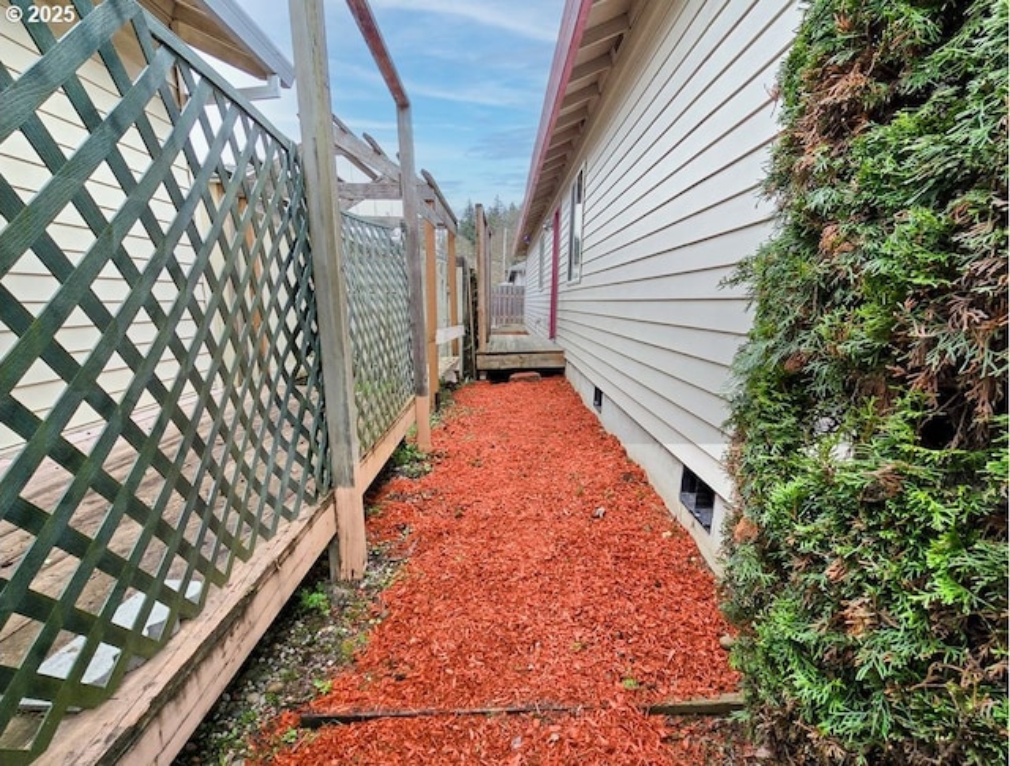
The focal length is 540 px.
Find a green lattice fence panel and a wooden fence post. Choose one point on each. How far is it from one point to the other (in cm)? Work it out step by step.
Green lattice fence panel: pixel (376, 324), depth ≈ 346.0 cm
Wooden fence post: pixel (415, 269), depth ≈ 401.2 cm
Offset in the image plane ≈ 49.5 cm
Depth offset = 401.2 − 346.0 = 55.2 cm
Total distance = √(offset in the image plane² + depth offset²) = √(49.5² + 55.2²) = 74.1 cm
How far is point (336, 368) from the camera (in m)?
2.38
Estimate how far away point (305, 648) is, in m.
2.16
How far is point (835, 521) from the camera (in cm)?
141.4
